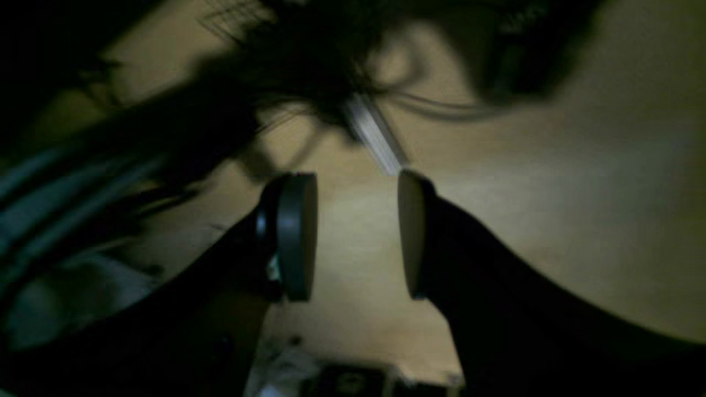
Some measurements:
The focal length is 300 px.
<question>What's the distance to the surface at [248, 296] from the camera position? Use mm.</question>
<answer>77</answer>
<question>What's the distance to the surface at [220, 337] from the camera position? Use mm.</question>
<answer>66</answer>
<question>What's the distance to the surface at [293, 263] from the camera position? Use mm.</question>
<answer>86</answer>
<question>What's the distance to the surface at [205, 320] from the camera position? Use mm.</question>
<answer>60</answer>
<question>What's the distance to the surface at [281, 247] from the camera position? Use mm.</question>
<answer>84</answer>
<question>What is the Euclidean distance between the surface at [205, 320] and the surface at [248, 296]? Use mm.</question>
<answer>17</answer>
